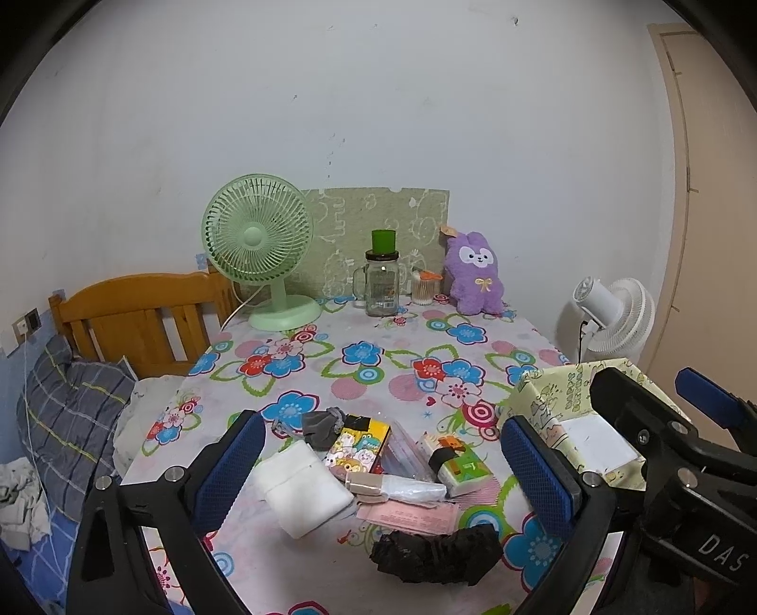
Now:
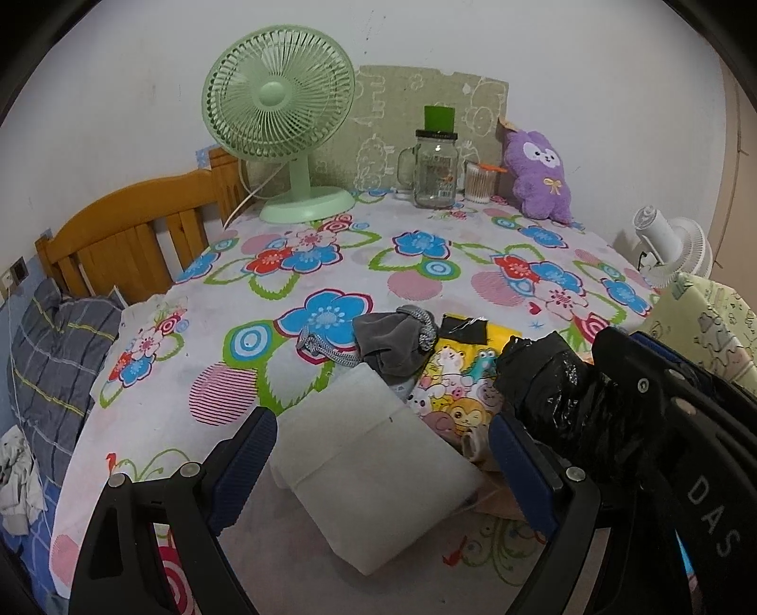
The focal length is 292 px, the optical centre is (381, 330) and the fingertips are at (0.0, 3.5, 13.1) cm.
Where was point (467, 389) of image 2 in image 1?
[353, 454]
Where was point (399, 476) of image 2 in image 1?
[311, 491]
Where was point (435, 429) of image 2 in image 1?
[334, 473]
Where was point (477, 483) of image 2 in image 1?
[350, 500]
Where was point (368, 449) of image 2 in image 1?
[298, 478]
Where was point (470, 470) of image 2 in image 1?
[346, 493]
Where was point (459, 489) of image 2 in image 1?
[342, 502]
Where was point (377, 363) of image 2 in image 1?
[310, 440]
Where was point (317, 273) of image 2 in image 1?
[287, 378]
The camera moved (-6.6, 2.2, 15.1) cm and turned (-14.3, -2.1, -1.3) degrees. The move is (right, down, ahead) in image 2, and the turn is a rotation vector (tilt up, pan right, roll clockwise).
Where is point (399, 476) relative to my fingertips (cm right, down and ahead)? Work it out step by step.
Match in image 1: (311, 491)
Lens distortion: too large to triangulate
Depth by eye ≈ 11.5 cm
Right of the camera ≈ 0.8 cm
Down from the camera ≈ 6.3 cm
From the fingertips = (right, down, depth) - fingertips = (0.8, 6.3, 11.5) - (0.0, 3.5, 13.1) = (0.8, 2.8, -1.6) cm
Between the fingers? no
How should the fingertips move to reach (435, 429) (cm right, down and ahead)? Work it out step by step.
Match in image 1: (334, 473)
Lens distortion: too large to triangulate
Depth by eye ≈ 14.5 cm
Right of the camera ≈ 2.8 cm
Down from the camera ≈ 5.2 cm
From the fingertips = (right, down, depth) - fingertips = (2.8, 5.2, 14.5) - (0.0, 3.5, 13.1) = (2.8, 1.7, 1.4) cm
Between the fingers? no
